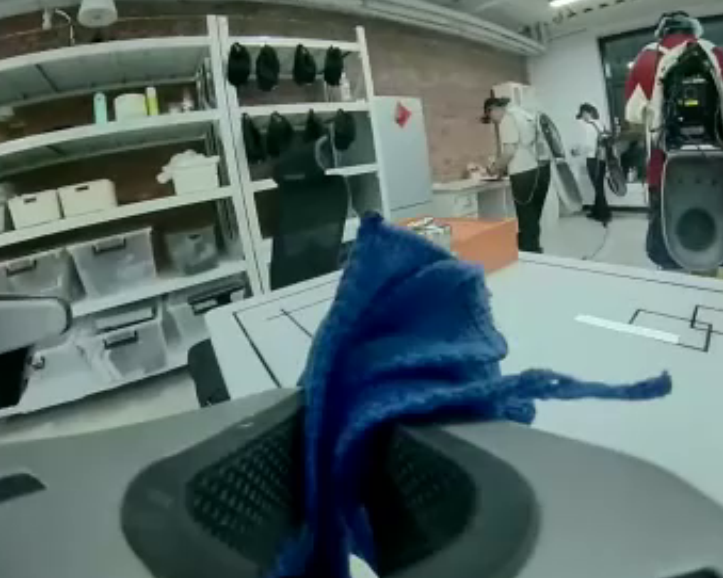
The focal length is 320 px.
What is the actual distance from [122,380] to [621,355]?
1.933 metres

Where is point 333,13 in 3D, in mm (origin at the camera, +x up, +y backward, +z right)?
(2496, -2297, -234)

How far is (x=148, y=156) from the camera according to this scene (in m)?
1.818

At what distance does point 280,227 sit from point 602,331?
1.180m

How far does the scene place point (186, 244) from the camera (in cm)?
154.7

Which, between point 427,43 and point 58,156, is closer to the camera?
point 58,156

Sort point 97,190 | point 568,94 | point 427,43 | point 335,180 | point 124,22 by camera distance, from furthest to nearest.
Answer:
point 568,94 > point 427,43 > point 124,22 > point 97,190 > point 335,180

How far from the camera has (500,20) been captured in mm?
3172

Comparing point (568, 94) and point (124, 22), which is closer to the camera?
point (124, 22)

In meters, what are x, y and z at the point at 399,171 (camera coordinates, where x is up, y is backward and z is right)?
(0.865, -2.287, 0.293)

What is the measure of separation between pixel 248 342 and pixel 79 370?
5.061ft

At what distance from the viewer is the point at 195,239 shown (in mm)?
1568

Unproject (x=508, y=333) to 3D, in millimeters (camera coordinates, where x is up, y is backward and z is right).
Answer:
(-58, -382, 178)

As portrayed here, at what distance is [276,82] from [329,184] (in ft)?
3.372

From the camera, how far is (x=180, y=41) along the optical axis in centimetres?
125.7

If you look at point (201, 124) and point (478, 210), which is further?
point (478, 210)

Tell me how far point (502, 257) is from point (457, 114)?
11.585ft

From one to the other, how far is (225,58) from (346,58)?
0.952 m

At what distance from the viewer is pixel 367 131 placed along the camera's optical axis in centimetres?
206.2

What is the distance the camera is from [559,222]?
3906 mm

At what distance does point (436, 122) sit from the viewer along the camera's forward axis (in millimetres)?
3217

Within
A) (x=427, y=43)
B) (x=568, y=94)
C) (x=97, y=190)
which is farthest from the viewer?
(x=568, y=94)

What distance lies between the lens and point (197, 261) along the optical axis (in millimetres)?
1594
